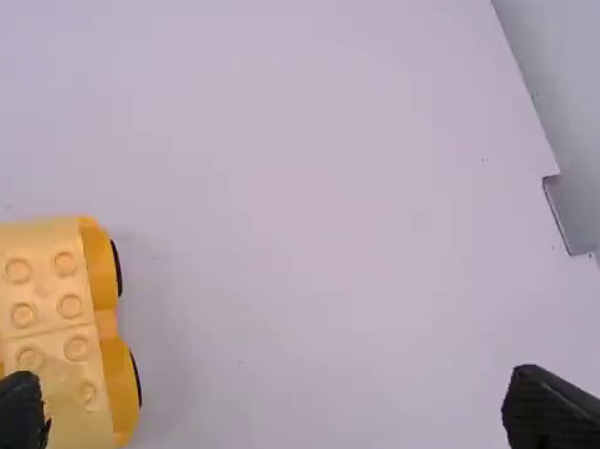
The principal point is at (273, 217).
I'm trying to figure out where the car is compared to the tips of the gripper fingers. Can you give me x, y, z in inches? The axes follow the camera: x right, y down, z forward.
Answer:
[-3.4, -0.4, 3.2]
